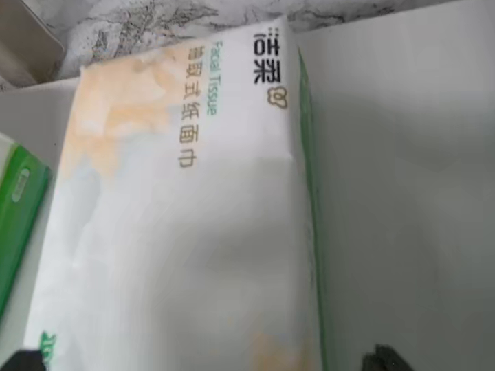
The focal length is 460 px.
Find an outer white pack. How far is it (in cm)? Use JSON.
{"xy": [174, 305], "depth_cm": 12.4}
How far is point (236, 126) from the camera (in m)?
0.145
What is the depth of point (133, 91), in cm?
16.8
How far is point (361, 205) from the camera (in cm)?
17.5
